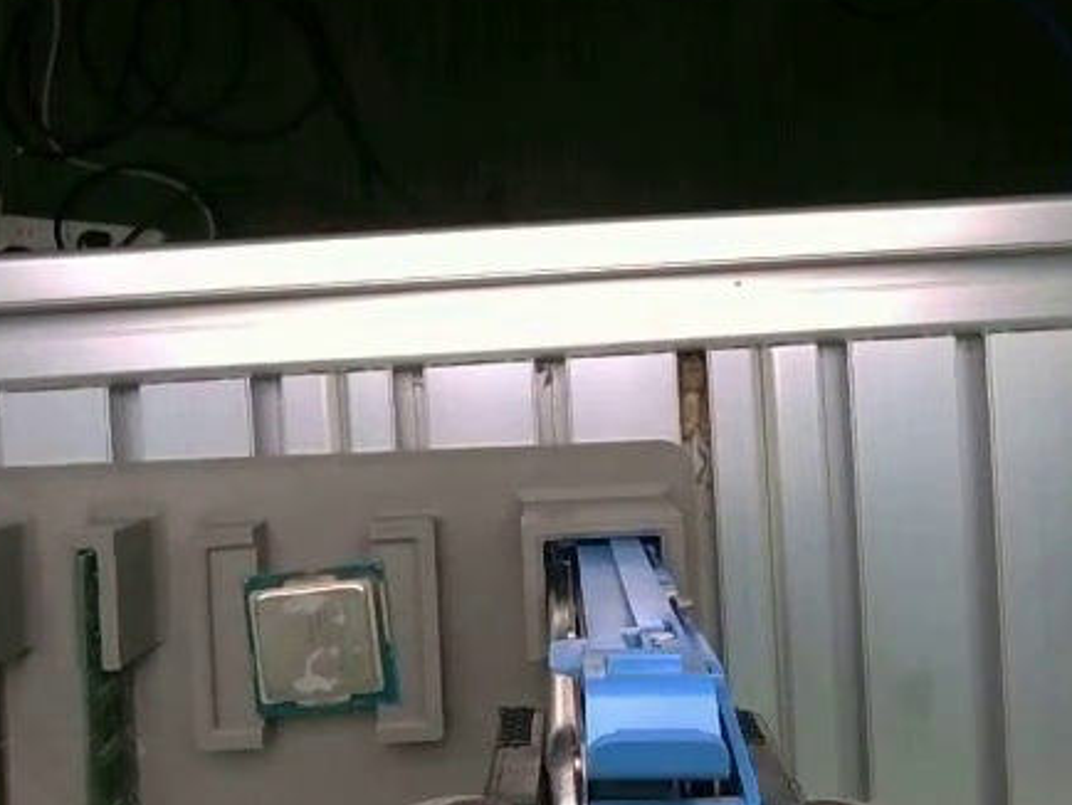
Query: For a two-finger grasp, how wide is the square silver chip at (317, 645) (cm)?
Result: 3.6
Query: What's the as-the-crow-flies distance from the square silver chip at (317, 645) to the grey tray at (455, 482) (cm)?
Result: 5.5
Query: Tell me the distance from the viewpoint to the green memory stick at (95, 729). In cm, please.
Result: 24.3
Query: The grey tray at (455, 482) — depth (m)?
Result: 0.267
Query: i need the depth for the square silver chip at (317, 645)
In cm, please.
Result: 25.3
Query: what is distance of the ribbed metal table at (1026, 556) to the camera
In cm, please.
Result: 27.9
